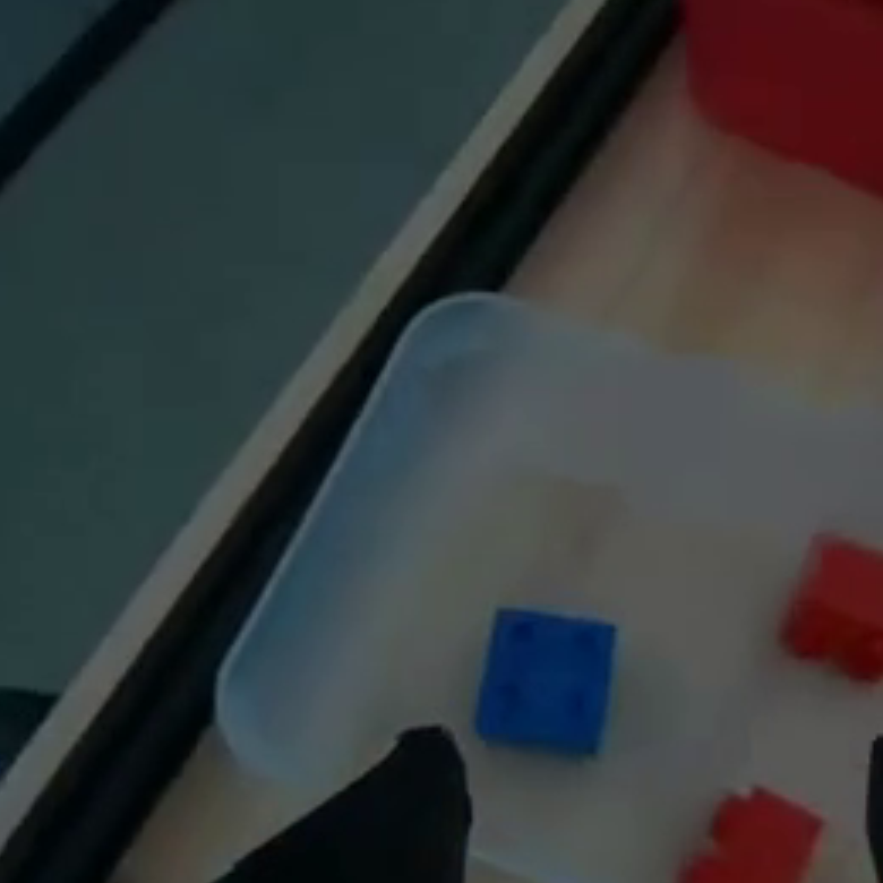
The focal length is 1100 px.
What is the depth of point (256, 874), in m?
0.073
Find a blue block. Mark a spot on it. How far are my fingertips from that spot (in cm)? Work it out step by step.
Where the fingertips would meet: at (687, 792), depth ≈ 11.0 cm
Blue block: at (548, 674), depth ≈ 27.7 cm
Ahead = object depth - fingertip depth = 27.7 - 11.0 = 16.7 cm
Right of the fingertips ≈ -1.9 cm
Down from the fingertips ≈ -0.1 cm
Distance = √(ahead² + right² + down²) = √(16.7² + (-1.9)² + (-0.1)²) = 16.8 cm
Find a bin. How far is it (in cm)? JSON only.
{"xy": [378, 490], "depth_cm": 26.8}
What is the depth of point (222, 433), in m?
1.276
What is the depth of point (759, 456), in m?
0.284
